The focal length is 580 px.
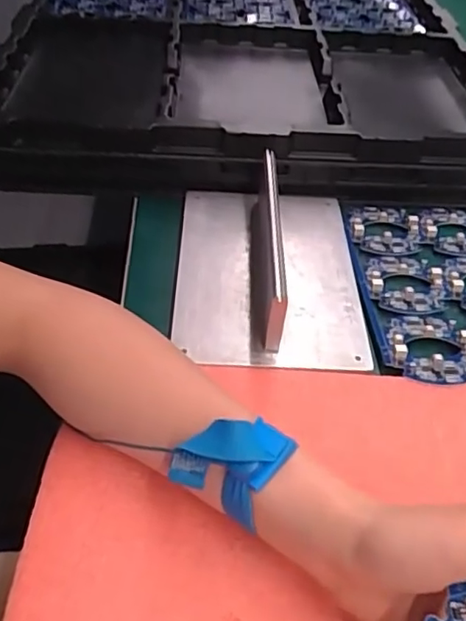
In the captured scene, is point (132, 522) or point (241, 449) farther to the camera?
point (132, 522)

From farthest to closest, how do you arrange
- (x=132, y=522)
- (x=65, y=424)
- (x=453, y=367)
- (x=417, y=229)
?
(x=417, y=229)
(x=453, y=367)
(x=65, y=424)
(x=132, y=522)

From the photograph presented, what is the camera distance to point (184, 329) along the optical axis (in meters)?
0.40

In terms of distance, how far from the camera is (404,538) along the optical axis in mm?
231

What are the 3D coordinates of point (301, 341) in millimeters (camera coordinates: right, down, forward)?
(48, 22, 408)

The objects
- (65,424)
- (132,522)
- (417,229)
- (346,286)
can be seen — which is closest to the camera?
(132,522)

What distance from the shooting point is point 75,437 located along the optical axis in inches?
13.75

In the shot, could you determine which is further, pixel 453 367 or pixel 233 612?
pixel 453 367

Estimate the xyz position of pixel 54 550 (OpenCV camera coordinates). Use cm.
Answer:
(-9.2, 12.3, 29.9)

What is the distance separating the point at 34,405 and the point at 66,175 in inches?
13.83

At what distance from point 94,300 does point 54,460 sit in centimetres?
9.8

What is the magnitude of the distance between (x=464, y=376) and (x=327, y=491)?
180 mm

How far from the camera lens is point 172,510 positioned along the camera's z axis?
1.039 ft

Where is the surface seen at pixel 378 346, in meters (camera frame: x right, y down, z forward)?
(0.103, 0.025, 0.409)

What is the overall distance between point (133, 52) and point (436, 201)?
36.4 centimetres

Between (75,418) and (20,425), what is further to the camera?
(20,425)

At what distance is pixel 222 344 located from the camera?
1.303 feet

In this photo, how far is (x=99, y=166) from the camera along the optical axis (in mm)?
505

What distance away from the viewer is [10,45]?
0.58 metres

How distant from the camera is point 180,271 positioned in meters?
0.44

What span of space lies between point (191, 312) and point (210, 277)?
1.75 inches

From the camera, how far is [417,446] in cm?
35.4

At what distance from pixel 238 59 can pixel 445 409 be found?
46.4 centimetres
